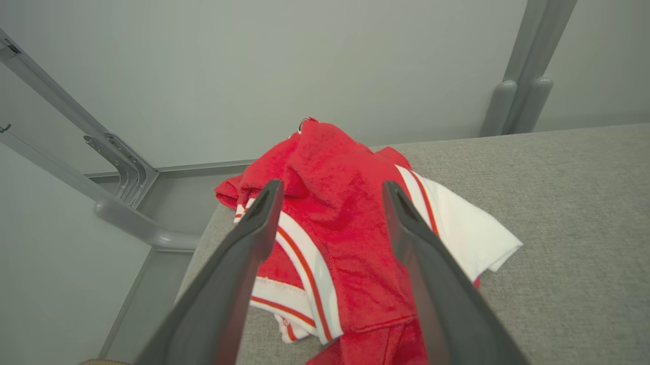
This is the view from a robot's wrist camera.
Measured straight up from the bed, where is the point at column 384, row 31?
Around 2.1 centimetres
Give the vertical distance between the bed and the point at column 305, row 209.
Around 4.8 centimetres
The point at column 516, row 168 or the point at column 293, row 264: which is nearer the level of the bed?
The point at column 516, row 168
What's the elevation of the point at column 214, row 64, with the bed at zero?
Around 2.2 centimetres
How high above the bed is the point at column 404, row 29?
Around 1.9 centimetres
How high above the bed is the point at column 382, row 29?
Around 2.6 centimetres
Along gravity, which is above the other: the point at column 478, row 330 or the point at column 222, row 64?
The point at column 478, row 330
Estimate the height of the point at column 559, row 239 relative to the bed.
Around 0.0 centimetres
